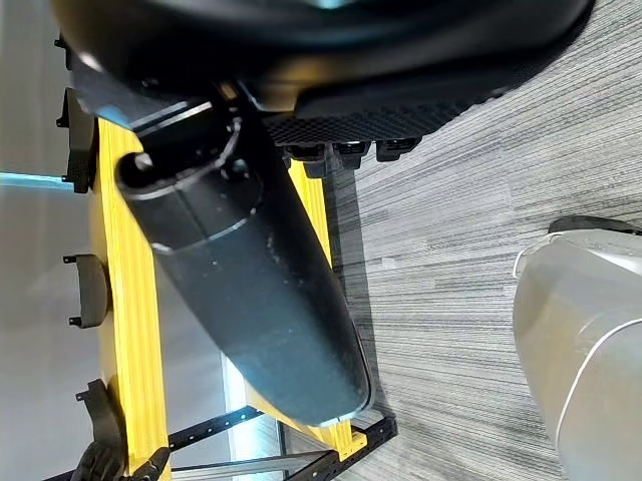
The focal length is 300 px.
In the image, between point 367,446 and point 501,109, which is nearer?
point 501,109

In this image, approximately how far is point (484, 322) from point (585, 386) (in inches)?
21.41

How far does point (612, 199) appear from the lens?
1.577 ft

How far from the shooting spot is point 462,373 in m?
0.67

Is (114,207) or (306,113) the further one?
(114,207)

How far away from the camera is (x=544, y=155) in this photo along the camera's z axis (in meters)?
0.55

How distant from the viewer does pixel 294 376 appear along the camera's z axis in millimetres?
86

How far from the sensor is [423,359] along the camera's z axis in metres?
0.74

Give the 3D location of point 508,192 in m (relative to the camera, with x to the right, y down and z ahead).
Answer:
(0.373, -0.113, 0.598)

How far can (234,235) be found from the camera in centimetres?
6.0

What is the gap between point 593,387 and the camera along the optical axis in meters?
0.14

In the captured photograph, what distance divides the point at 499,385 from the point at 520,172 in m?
0.43

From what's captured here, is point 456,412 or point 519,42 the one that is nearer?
point 519,42

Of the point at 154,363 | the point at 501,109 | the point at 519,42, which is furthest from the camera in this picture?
the point at 501,109

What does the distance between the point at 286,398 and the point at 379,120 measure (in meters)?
0.08

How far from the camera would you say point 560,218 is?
534 mm

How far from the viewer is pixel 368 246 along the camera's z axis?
87.3cm

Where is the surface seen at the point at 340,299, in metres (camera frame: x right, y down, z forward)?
(0.006, 0.015, 0.089)

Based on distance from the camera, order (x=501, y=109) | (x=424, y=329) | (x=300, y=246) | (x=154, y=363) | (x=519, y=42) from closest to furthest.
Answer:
(x=519, y=42) < (x=300, y=246) < (x=154, y=363) < (x=501, y=109) < (x=424, y=329)

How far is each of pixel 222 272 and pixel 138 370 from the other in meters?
0.53

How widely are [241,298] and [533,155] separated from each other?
2.213 ft

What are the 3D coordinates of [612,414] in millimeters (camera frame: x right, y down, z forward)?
(132, 74, 134)

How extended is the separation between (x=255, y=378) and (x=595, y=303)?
203 millimetres
